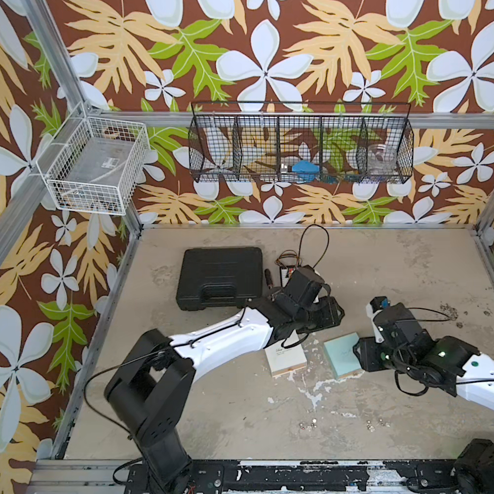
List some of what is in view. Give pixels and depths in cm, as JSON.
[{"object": "black plastic tool case", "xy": [209, 276], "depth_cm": 103.5}, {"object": "white wire basket", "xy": [93, 164], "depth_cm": 86.1}, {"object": "black wire basket", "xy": [245, 142], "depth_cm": 100.7}, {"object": "blue object in basket", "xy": [307, 170], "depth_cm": 96.5}, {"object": "black base rail", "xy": [435, 480], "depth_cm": 76.0}]
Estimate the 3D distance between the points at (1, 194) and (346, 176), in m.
0.758
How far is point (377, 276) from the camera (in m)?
1.103
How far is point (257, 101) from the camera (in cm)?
90.5
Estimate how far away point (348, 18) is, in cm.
77.9
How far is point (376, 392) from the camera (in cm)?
88.3
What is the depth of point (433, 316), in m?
1.020
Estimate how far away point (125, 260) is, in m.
1.202
